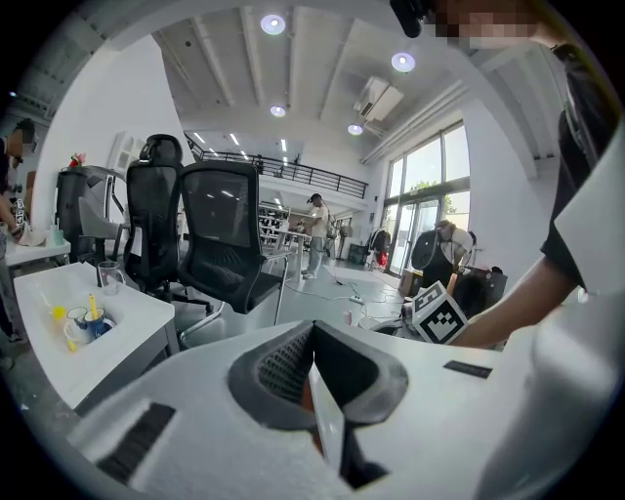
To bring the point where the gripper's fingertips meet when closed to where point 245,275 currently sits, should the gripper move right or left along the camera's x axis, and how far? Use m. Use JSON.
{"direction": "left", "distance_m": 0.297}

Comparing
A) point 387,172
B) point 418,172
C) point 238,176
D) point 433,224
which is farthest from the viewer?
point 387,172

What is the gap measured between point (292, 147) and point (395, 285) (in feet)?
19.699

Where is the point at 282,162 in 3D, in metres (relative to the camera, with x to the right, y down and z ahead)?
(-1.167, -3.427, 5.340)

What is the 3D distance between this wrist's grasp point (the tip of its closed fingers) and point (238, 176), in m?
0.521

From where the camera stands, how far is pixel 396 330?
22.0cm

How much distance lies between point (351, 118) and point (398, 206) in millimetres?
3710

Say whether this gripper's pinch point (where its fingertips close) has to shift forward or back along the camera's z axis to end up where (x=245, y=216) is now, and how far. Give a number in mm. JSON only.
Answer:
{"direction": "forward", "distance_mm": 414}

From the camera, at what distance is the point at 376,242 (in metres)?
4.421

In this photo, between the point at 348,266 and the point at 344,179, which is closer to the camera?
the point at 348,266

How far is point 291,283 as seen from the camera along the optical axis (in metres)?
2.163

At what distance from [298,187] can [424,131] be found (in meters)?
4.654

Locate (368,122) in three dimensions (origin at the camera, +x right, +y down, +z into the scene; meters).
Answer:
(1.975, -4.404, 4.035)

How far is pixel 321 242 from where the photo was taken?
2780mm

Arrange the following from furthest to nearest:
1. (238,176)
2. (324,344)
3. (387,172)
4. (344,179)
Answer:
(344,179), (387,172), (238,176), (324,344)

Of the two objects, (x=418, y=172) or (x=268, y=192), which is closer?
(x=418, y=172)

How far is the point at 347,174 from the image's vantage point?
5752 mm

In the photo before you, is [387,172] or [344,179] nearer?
[387,172]

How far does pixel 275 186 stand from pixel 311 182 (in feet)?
4.594

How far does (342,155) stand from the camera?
5.480 metres

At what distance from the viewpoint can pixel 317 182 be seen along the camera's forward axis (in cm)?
559.4

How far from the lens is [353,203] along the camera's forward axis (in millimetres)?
5869

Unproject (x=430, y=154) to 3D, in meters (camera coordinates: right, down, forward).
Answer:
(3.371, -2.681, 3.115)

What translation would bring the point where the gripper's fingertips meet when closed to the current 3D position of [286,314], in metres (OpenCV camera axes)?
(-0.246, 0.571, 1.194)

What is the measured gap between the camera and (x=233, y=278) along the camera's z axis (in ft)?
1.990

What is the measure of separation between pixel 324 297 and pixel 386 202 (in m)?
4.584

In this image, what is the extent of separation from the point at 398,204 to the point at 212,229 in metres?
5.079
